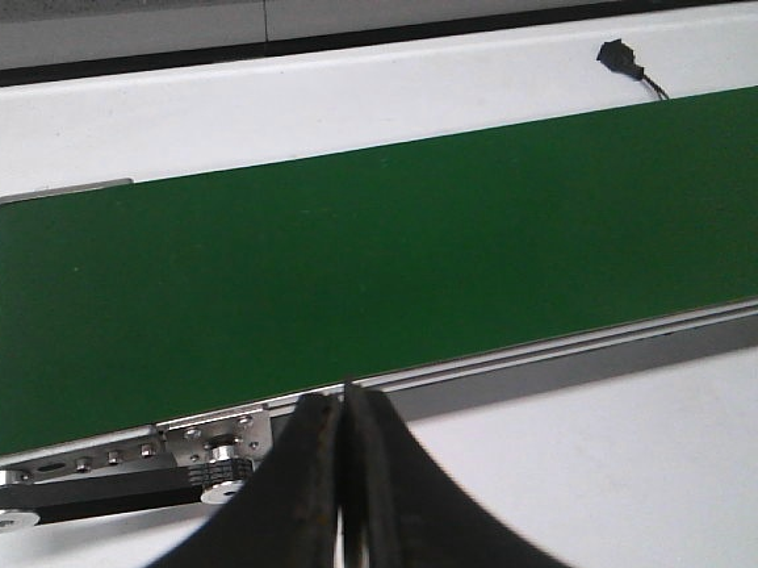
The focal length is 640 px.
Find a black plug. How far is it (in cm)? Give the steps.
Pixel: (616, 55)
Edges: (602, 44), (644, 77)
Size in the image = √((644 - 602)² + (77 - 44)²) = 53 px
Actual size ≈ 4.3 cm
Distance = focal length · actual size / size in the image = 640 · 4.3 / 53 = 51.9 cm
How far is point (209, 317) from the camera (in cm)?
32.8
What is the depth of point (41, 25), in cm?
49.2
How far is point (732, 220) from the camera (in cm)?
37.0
